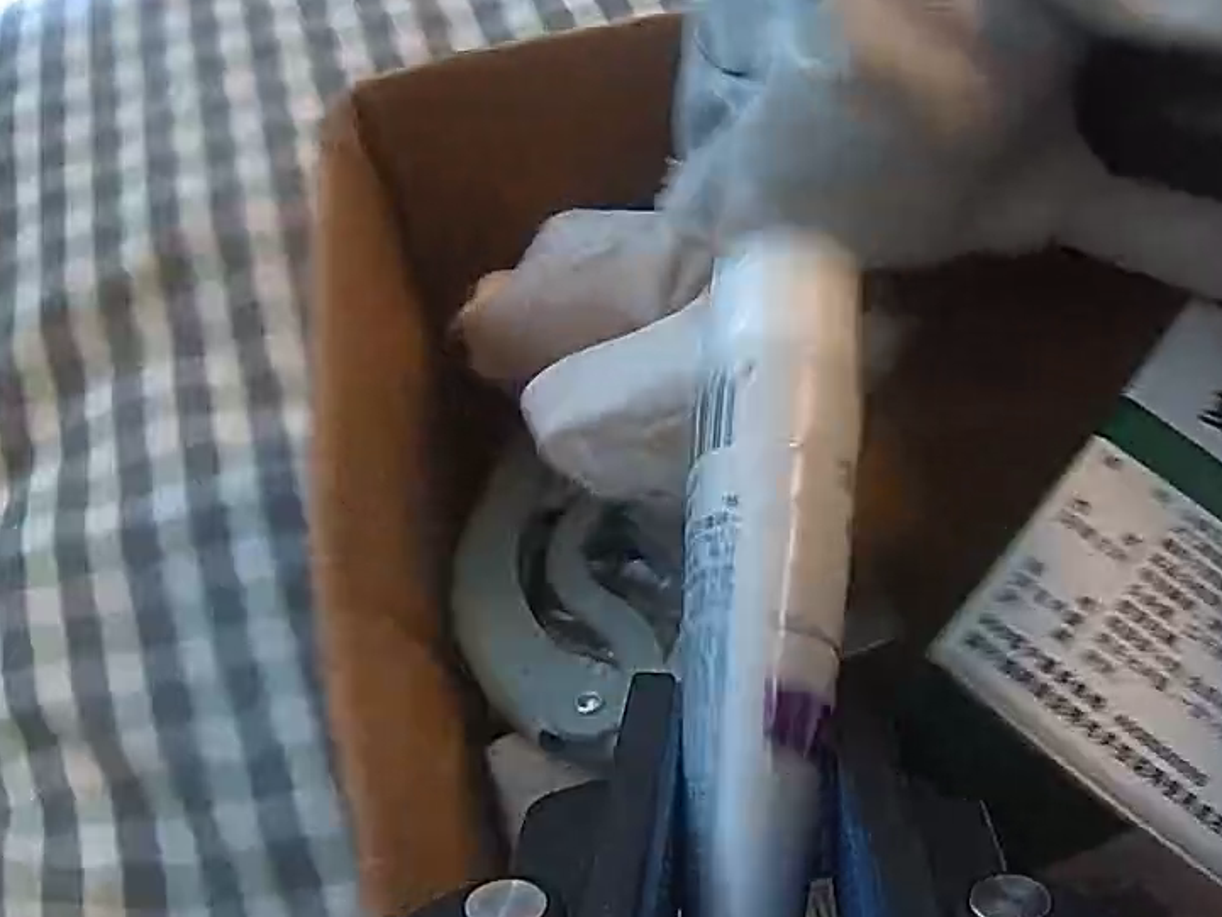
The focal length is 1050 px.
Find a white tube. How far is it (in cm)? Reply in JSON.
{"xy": [785, 372], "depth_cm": 11.5}
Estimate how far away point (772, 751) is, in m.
0.100
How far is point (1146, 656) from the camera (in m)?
0.127
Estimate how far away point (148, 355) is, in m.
0.244
